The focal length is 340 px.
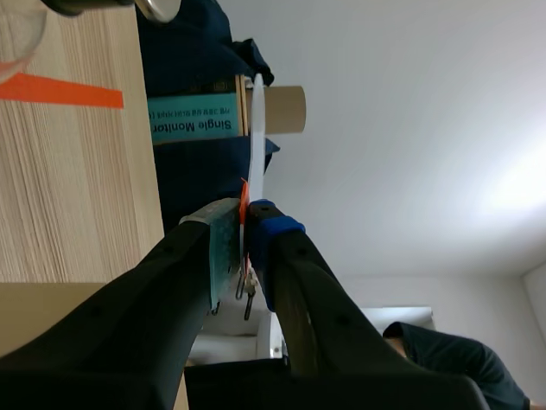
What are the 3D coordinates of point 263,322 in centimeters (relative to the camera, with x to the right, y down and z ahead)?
(-6.6, 77.9, 225.0)

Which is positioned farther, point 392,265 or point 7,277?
point 392,265

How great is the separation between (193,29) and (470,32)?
77.5 cm

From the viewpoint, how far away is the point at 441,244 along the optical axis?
6.325ft

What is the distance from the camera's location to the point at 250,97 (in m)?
0.54

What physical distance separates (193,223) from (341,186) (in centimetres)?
142.2

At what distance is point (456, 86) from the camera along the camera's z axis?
1.01 metres

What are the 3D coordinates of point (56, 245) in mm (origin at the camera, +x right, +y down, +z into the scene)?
(-173, 32, 270)

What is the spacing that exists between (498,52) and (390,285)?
183.0 cm

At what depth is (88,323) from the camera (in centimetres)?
6.1

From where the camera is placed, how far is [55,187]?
10.68 inches

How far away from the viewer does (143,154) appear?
423 mm

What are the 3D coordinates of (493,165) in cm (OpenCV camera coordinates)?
(87.4, -15.6, 131.1)

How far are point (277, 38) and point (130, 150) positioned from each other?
0.66 metres

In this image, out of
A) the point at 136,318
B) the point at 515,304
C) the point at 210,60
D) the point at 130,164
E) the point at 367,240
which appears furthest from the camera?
the point at 515,304

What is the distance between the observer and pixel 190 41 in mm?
475

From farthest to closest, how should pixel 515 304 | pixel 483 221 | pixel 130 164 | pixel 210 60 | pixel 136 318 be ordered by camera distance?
pixel 515 304
pixel 483 221
pixel 210 60
pixel 130 164
pixel 136 318

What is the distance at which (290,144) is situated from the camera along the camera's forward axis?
1.26 metres

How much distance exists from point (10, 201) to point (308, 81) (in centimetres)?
91.6

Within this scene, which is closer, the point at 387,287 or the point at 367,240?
the point at 367,240

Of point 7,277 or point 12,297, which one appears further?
point 7,277

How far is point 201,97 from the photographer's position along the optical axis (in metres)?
0.51

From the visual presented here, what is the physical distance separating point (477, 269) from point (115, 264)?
8.010 ft
